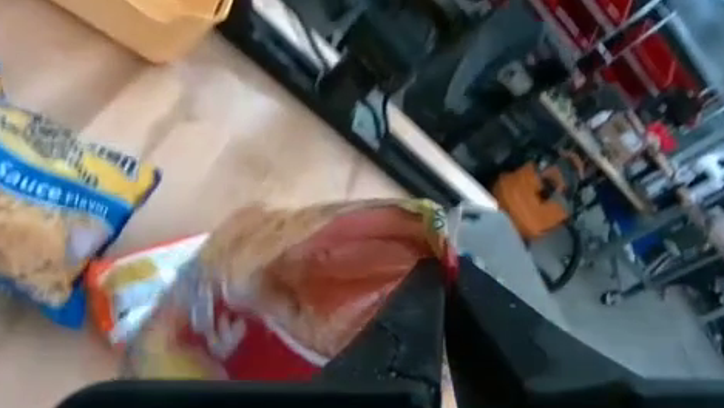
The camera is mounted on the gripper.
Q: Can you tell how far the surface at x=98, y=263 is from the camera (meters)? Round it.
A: It's about 0.29 m away.
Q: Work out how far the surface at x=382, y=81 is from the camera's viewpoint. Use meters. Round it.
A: Maybe 0.58 m.
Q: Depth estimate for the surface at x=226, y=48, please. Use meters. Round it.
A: 0.55 m or so.
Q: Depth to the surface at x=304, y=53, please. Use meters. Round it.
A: 0.64 m or so.
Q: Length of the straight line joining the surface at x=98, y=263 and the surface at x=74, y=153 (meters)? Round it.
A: I get 0.06 m.
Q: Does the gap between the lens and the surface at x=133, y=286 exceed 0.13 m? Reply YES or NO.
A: YES
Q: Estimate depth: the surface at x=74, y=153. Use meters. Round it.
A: About 0.30 m from the camera.
